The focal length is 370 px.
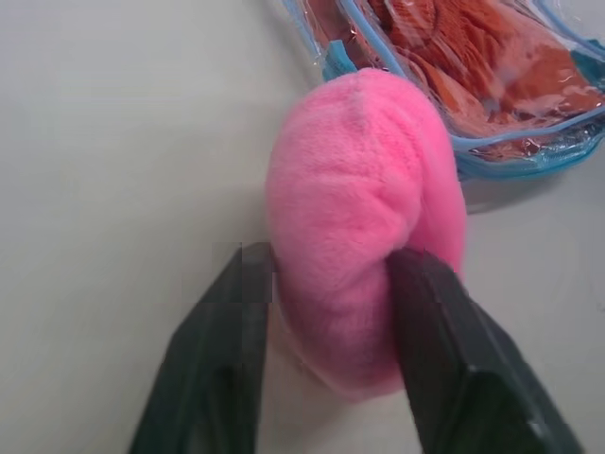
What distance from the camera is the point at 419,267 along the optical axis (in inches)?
2.96

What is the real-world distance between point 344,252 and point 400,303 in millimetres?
17

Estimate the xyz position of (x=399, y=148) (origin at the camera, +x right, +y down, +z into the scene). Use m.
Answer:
(0.022, -0.018, 0.084)

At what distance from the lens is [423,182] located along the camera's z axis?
0.09 meters

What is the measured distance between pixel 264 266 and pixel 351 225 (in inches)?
0.77

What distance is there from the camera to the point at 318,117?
89 millimetres

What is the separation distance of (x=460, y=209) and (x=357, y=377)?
0.05 m

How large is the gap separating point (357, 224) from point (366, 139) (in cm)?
2.0

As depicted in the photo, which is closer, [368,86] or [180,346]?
[180,346]

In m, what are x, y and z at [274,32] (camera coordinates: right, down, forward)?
(-0.013, -0.093, 0.177)

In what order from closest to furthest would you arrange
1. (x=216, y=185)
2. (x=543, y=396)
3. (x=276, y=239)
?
1. (x=543, y=396)
2. (x=276, y=239)
3. (x=216, y=185)

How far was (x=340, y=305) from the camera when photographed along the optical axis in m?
0.08

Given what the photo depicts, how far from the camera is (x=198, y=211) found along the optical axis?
0.12 meters

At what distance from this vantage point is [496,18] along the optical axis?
0.587 feet

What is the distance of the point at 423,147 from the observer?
89mm

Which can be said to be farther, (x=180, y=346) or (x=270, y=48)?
(x=270, y=48)

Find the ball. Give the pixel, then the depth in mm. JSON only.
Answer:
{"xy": [364, 217], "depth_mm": 78}

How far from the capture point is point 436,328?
0.217 ft
